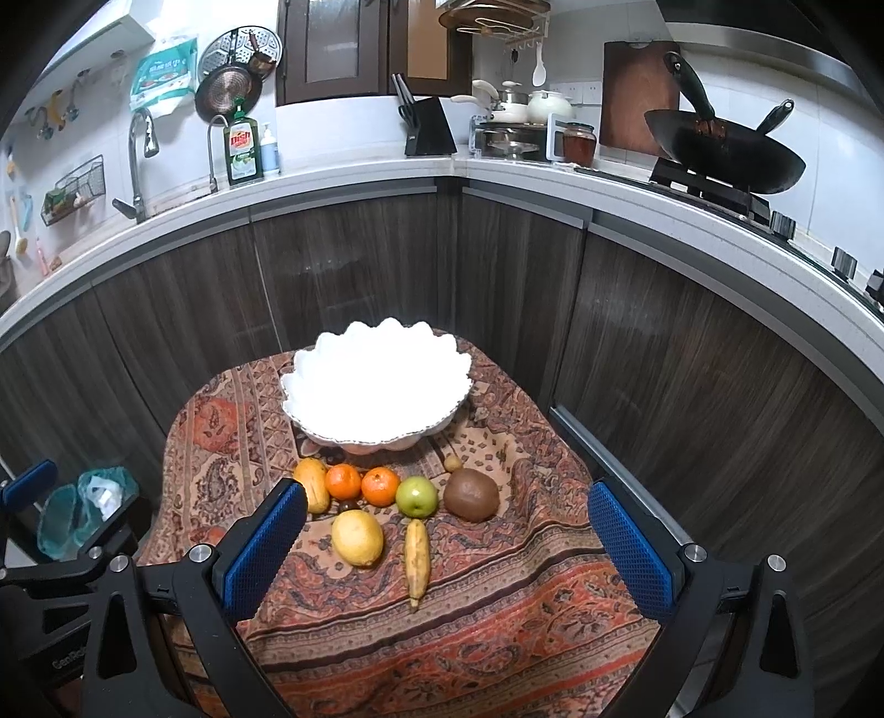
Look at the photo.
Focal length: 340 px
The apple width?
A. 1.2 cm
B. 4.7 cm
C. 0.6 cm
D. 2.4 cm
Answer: B
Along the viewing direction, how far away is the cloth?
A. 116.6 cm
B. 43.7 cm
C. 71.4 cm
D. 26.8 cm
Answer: D
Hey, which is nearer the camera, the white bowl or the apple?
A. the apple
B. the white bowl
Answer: A
